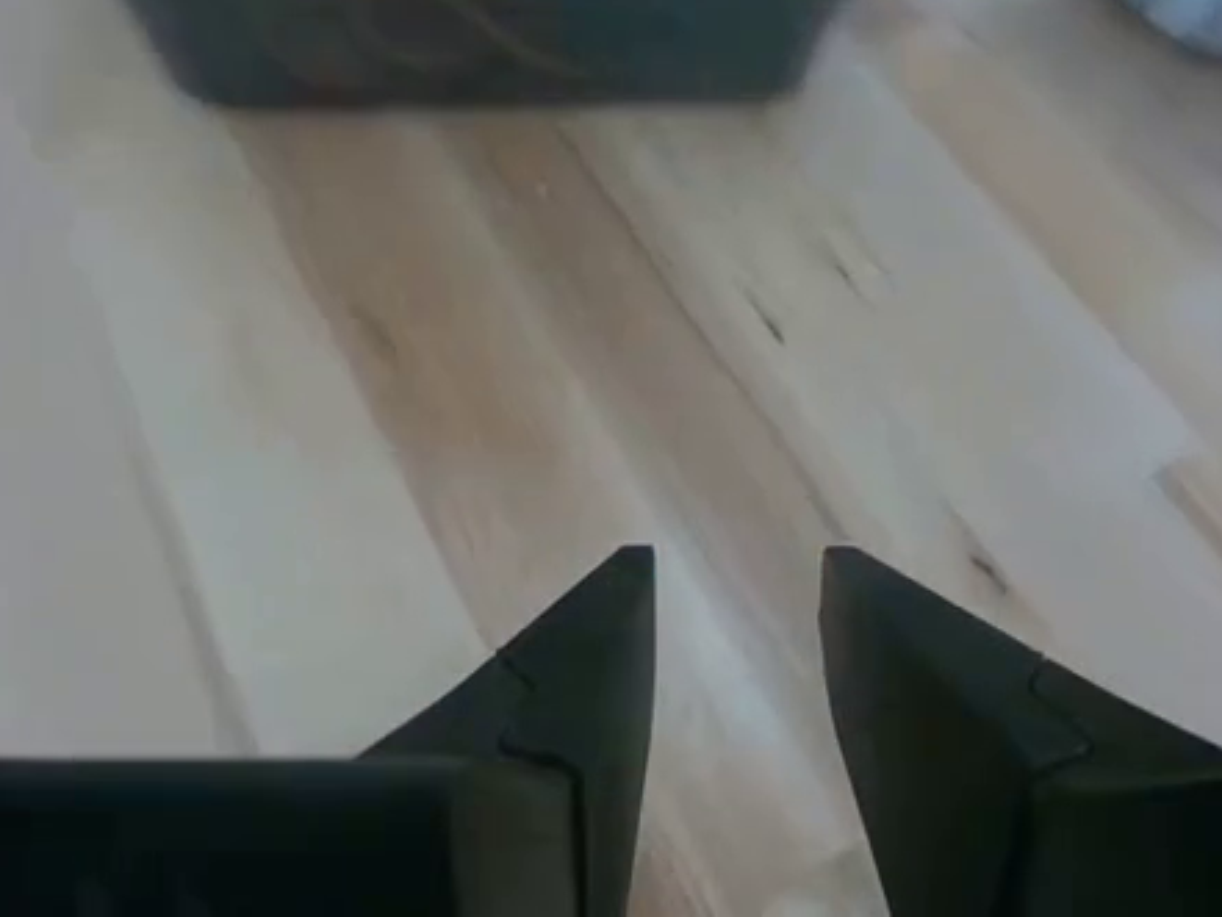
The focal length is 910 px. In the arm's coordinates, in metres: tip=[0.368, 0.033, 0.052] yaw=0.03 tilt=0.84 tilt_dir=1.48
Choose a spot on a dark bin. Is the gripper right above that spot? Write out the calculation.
Dark bin: at (303, 12)
Going straight down, the gripper lands at: (659, 697)
Error right in the image ≈ -0.088 m
Error up in the image ≈ 0.147 m
Image right, in the arm's axes = (cos(yaw), sin(yaw)) = (cos(0.03), sin(0.03)) = (1.000, 0.030)
Image up, in the arm's axes = (-sin(yaw), cos(yaw)) = (-0.030, 1.000)
Move = error right × image right + error up × image up = -0.088 × (1.000, 0.030) + 0.147 × (-0.030, 1.000) = (-0.092, 0.144) m
New position = tip + move = (0.368, 0.033) + (-0.092, 0.144) = (0.276, 0.177) m
Distance to move = √((-0.092)² + 0.144²) = 0.171 m
Lined up (within 0.02 m)? 0.171 ≥ 0.02, so no
